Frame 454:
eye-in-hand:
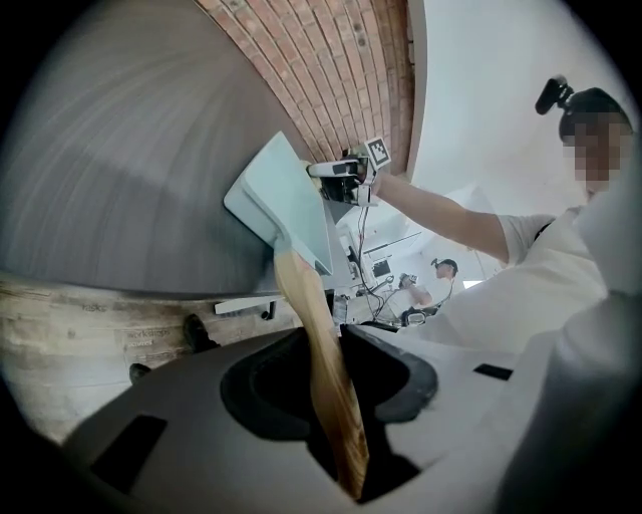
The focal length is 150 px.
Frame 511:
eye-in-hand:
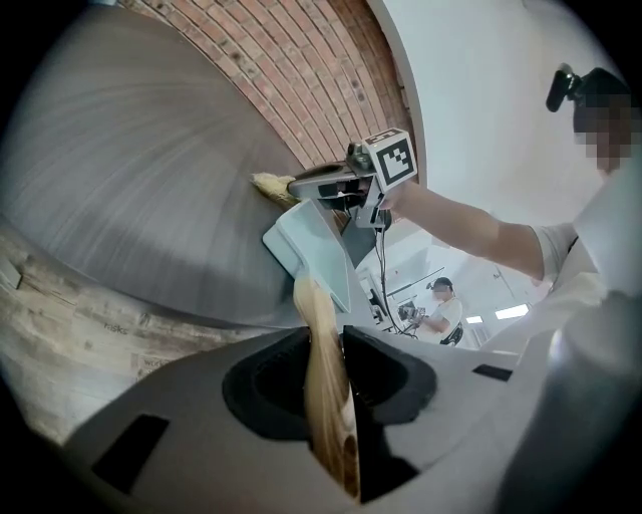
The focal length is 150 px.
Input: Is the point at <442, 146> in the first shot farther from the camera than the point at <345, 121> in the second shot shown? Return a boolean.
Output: True
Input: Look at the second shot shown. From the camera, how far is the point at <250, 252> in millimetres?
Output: 145
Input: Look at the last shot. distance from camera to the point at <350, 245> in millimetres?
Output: 1042
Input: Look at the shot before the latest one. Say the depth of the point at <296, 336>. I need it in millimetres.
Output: 83
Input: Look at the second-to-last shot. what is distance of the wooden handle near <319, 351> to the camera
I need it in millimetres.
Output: 84
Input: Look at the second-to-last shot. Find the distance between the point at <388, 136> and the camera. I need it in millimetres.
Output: 798
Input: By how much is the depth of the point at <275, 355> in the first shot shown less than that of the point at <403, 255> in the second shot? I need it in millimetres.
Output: 1414
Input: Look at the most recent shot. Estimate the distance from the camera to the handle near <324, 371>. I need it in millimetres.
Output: 78
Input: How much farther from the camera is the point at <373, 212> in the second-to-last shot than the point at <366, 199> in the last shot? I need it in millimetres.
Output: 1165
